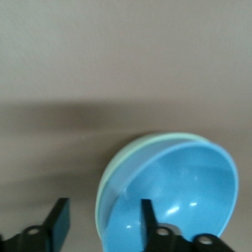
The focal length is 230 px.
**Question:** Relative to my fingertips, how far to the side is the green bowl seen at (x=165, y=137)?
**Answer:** 5.4 centimetres right

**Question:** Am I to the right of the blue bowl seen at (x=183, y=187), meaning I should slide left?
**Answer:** Nope

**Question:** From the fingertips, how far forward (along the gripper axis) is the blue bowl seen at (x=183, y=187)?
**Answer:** Roughly 7.7 centimetres

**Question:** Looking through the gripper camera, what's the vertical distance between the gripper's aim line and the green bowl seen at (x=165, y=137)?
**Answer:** 4.4 centimetres up

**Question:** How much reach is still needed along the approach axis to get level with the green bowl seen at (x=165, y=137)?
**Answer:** Roughly 6.0 centimetres

